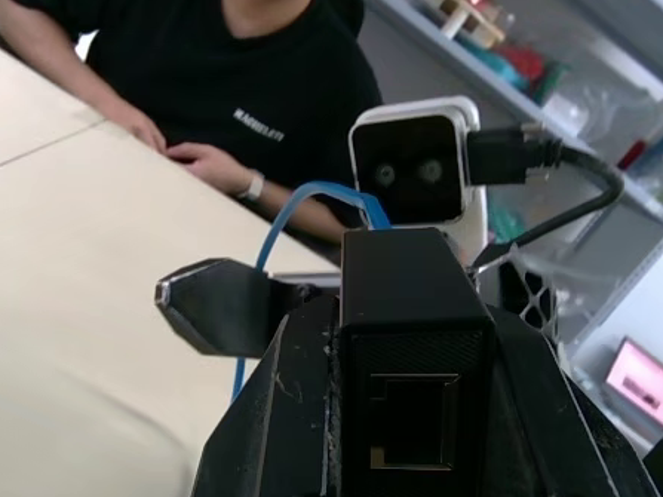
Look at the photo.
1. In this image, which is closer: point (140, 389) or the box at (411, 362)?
the box at (411, 362)
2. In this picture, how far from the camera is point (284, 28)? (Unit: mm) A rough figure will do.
889 mm
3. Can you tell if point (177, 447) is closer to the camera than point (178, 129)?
yep
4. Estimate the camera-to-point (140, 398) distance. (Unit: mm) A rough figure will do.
320 mm
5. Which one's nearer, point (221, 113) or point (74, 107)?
point (74, 107)
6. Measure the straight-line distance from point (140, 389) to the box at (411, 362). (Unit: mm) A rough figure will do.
286 mm
